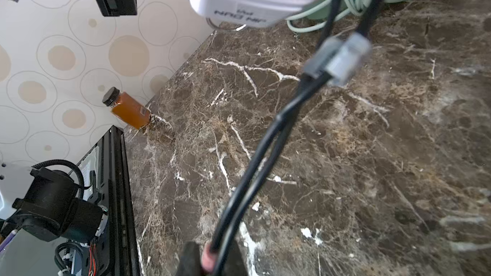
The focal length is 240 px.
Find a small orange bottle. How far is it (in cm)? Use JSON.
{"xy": [127, 108], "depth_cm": 54.3}
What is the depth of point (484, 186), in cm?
17.7
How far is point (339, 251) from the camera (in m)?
0.21
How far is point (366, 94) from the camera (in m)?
0.27
